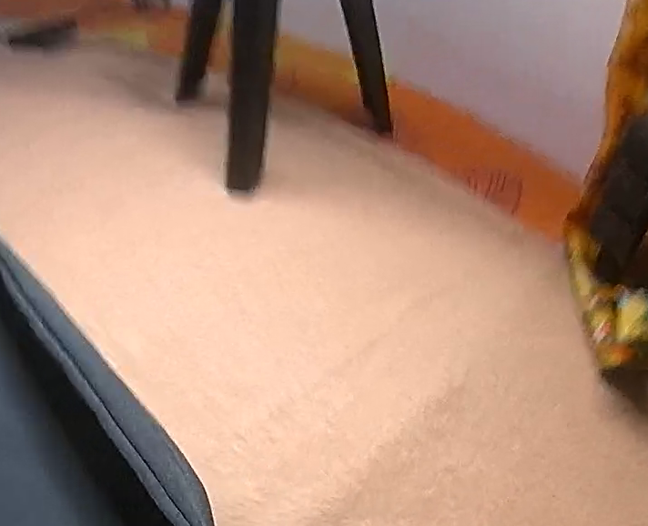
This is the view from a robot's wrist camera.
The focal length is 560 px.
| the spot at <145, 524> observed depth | 13.0 centimeters |
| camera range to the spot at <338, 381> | 16.8 centimeters |
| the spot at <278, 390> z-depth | 16.4 centimeters |
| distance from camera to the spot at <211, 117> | 26.7 centimeters |
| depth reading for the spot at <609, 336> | 18.7 centimeters |
